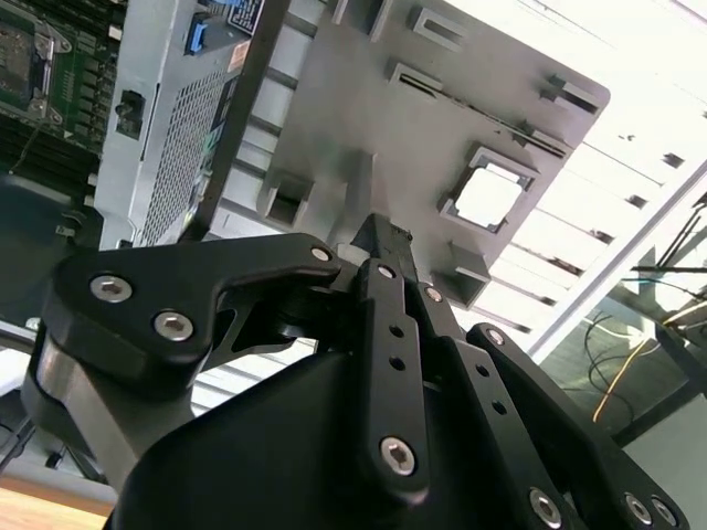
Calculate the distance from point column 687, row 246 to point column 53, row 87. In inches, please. It comes to 62.0 in.
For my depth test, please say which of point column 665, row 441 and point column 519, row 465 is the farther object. That's point column 665, row 441.
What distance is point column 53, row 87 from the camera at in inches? Somewhere near 12.6 in.
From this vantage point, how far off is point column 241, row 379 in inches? It's 19.5 in away.
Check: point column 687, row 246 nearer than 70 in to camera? Yes
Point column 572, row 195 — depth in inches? 14.6 in from the camera.
